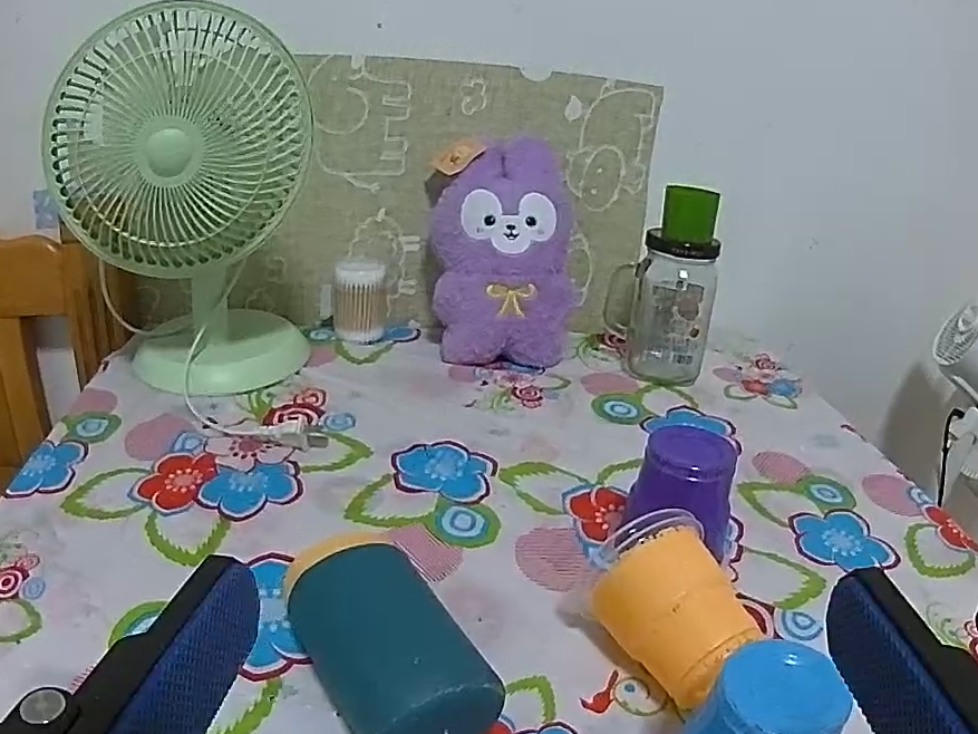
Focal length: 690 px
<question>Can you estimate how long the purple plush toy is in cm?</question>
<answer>21.6 centimetres</answer>
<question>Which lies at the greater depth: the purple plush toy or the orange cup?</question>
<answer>The purple plush toy</answer>
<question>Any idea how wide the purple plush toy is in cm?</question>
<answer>12.4 centimetres</answer>
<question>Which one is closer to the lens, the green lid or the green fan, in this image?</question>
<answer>The green fan</answer>
